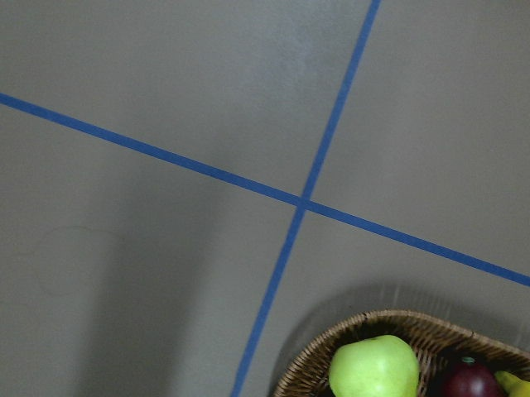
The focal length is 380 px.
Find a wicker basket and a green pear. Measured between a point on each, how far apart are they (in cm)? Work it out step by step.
Wicker basket: at (436, 341), depth ≈ 32.7 cm
Green pear: at (379, 365), depth ≈ 28.9 cm
Offset in the image plane ≈ 6.1 cm
Depth offset = 32.7 - 28.9 = 3.8 cm
Straight-line distance = sqrt(offset in the image plane^2 + depth offset^2) = sqrt(6.1^2 + 3.8^2) = 7.2 cm
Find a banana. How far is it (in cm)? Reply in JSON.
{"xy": [505, 380], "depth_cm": 31.7}
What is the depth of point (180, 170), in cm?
36.3
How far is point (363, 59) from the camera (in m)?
0.38
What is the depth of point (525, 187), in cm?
38.1
